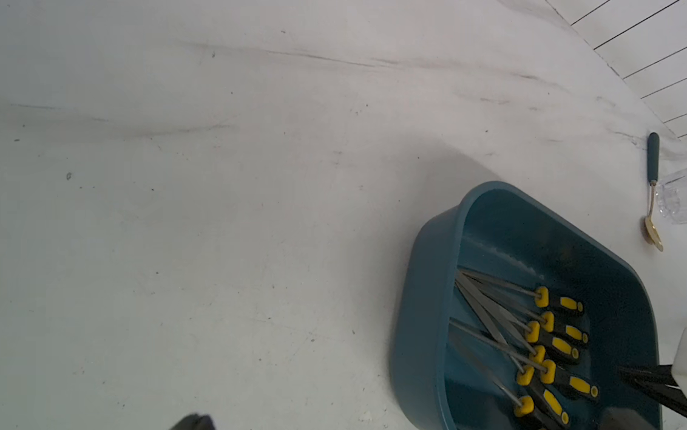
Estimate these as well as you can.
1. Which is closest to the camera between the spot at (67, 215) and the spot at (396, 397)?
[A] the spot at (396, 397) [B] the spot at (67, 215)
[B]
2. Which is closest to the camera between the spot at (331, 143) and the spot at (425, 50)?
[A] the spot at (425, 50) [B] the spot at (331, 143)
[B]
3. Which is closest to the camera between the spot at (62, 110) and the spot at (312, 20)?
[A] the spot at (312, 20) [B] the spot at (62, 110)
[B]
